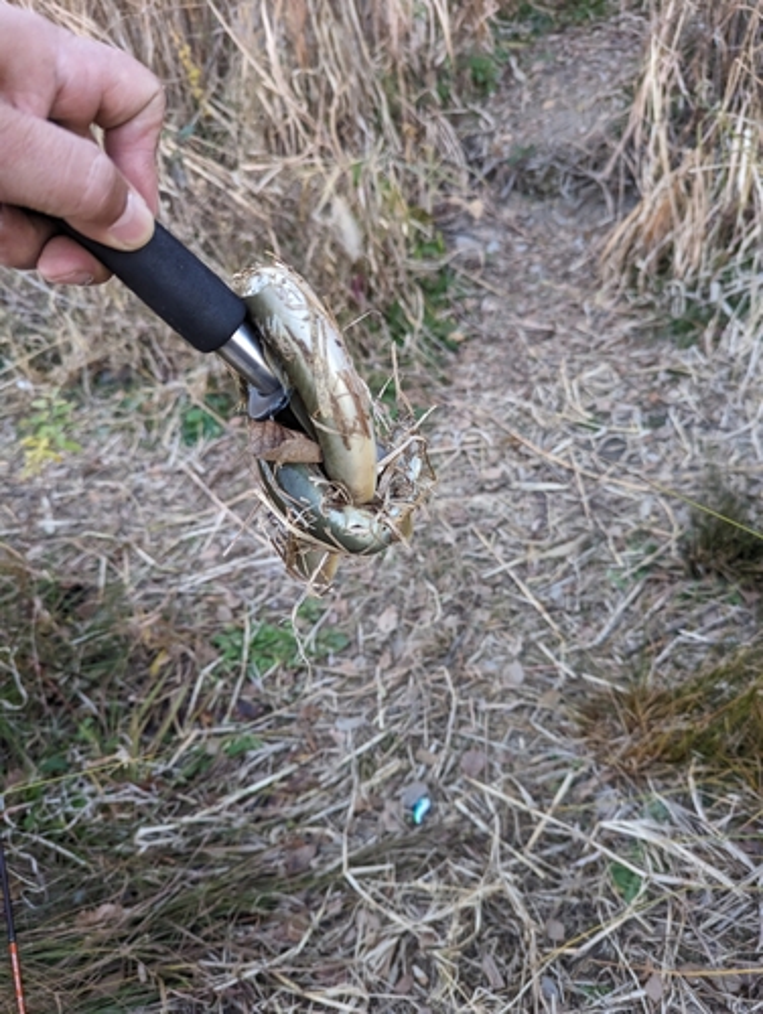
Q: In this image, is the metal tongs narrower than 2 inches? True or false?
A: True.
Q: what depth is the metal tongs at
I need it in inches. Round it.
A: 20 inches.
